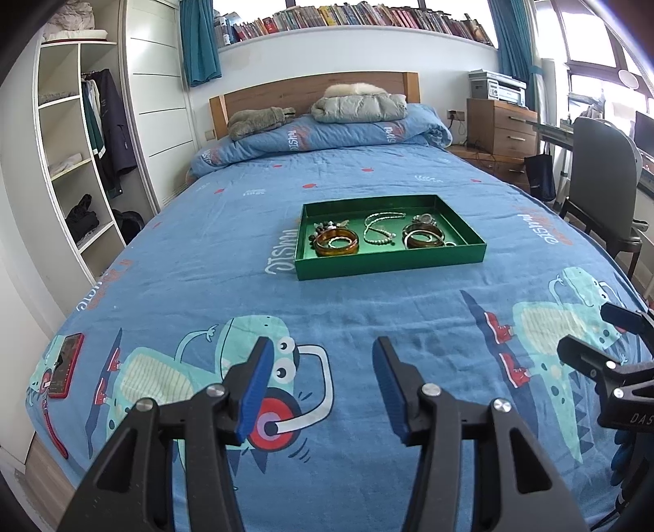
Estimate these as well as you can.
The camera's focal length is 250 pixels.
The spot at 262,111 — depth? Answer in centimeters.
~122.2 centimeters
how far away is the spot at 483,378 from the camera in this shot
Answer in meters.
~0.208 meters
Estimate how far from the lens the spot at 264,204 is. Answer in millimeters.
~649 millimeters
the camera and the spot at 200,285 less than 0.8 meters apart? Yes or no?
yes
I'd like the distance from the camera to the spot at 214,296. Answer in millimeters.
~367 millimeters
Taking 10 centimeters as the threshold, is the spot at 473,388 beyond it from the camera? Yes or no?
yes
